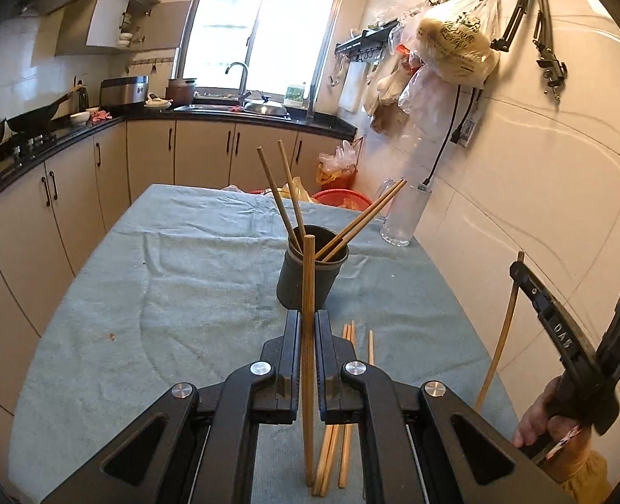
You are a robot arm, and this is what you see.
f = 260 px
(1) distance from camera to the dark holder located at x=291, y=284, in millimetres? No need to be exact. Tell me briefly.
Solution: 332 millimeters.
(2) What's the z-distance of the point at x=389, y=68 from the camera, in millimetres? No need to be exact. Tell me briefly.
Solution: I'd say 865 millimeters.
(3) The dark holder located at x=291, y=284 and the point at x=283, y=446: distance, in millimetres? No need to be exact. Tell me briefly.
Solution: Just about 201 millimeters.
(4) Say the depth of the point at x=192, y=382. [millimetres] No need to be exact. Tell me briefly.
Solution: 231 millimeters, roughly.
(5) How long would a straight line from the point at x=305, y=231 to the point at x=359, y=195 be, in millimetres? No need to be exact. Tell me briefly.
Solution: roughly 744 millimeters
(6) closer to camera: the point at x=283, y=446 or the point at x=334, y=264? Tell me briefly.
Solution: The closer one is the point at x=283, y=446.
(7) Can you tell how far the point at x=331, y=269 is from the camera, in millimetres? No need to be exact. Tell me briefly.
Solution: 310 millimeters.
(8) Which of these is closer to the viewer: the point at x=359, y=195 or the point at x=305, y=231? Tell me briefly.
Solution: The nearer one is the point at x=305, y=231.
